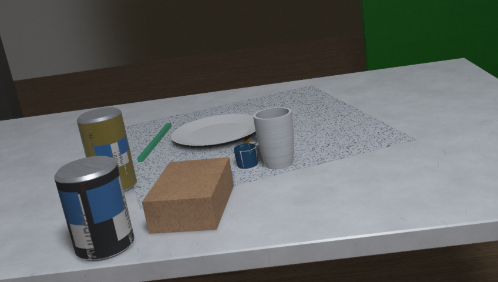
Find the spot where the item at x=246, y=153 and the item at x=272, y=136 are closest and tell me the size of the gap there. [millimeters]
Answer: 7
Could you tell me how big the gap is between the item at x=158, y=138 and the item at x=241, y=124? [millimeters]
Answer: 26
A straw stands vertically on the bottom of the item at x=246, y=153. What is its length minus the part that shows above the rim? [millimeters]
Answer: 25
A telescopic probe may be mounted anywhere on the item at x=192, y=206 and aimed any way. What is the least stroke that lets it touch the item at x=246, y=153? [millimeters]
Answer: 62
